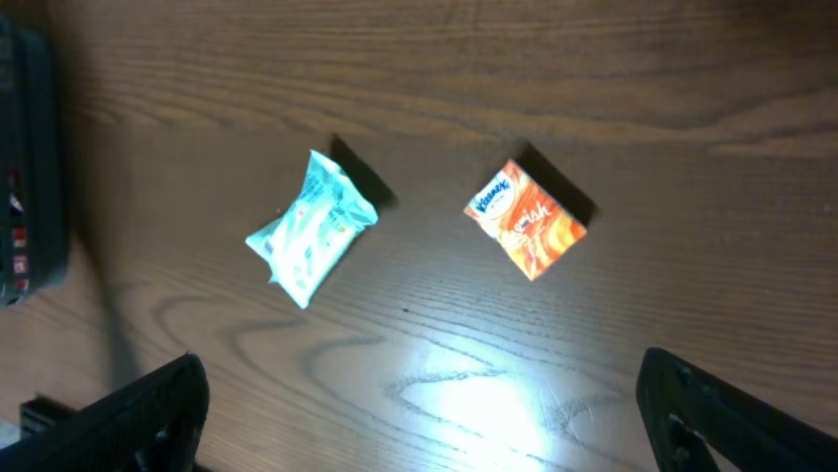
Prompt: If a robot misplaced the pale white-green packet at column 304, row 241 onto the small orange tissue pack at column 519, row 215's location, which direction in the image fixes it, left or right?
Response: left

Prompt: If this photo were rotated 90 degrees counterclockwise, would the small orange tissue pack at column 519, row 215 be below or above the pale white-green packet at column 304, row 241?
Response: above

